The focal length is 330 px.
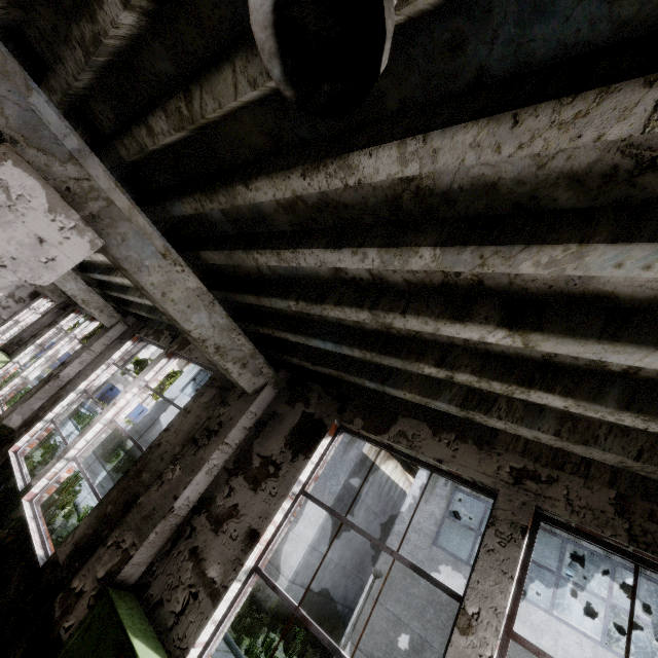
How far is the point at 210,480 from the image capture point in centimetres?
386

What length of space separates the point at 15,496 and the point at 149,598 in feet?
12.8

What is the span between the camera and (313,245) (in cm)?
221

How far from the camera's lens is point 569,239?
1289 millimetres

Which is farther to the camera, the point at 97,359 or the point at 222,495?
the point at 97,359

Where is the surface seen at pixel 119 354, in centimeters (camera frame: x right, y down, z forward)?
(-487, 59, 766)

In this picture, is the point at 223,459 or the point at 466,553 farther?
the point at 466,553

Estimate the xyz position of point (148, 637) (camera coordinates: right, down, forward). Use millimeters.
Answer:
(-1535, 2628, 2799)

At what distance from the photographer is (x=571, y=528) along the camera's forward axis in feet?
7.81

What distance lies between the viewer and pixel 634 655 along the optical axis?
56.3 feet

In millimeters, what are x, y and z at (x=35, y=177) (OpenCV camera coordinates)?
(-2112, -1091, 2367)

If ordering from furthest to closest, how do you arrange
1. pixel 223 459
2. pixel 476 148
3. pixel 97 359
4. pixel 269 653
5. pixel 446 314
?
pixel 269 653
pixel 97 359
pixel 223 459
pixel 446 314
pixel 476 148

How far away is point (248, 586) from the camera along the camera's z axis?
10.00ft

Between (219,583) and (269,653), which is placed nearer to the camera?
(219,583)

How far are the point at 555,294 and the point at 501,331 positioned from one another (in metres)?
0.31

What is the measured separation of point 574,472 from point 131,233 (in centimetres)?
411

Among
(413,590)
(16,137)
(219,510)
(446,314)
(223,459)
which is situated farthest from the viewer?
(413,590)

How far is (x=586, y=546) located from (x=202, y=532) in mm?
11387

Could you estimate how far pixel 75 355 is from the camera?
788 centimetres

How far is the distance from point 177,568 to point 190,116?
3.94 m

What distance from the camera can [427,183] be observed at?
5.24 ft

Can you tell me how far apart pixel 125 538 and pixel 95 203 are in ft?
11.1

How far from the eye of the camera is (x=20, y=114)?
2303 millimetres
